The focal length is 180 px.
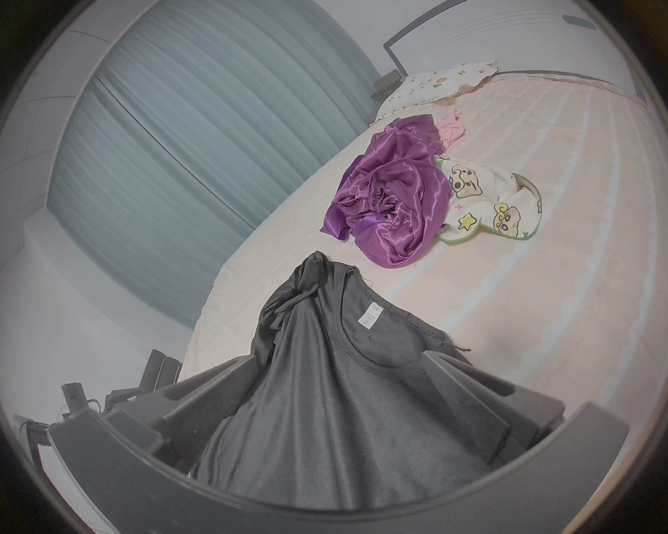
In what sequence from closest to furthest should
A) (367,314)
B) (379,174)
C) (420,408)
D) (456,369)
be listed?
1. (456,369)
2. (420,408)
3. (367,314)
4. (379,174)

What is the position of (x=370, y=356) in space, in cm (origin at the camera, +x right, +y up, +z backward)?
(4.0, -9.6, -18.1)

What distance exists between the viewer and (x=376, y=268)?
0.847ft

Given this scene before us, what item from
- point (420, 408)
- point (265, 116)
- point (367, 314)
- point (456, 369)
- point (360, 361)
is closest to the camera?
point (456, 369)

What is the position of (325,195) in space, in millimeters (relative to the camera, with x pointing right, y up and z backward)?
(-30, 263, -631)

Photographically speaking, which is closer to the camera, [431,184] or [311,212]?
[431,184]

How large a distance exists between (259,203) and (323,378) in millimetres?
1516

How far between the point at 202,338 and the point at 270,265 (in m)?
0.454

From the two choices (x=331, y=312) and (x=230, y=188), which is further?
(x=230, y=188)

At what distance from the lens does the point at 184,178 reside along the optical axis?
1106 millimetres

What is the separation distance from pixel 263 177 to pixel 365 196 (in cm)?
134.4

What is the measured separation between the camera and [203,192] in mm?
1218

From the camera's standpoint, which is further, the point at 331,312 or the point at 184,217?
the point at 184,217

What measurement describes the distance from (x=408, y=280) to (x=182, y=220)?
183.2cm

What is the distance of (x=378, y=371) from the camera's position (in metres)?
0.164

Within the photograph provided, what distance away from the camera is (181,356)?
157.1cm

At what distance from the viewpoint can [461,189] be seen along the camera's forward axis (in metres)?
0.172

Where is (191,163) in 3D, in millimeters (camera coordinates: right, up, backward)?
(-1118, 817, -1062)

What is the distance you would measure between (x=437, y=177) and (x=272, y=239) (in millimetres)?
656

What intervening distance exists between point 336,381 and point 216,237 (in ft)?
5.584

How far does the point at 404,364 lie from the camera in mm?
153

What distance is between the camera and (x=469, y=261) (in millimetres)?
172

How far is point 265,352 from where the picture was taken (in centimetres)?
25.9
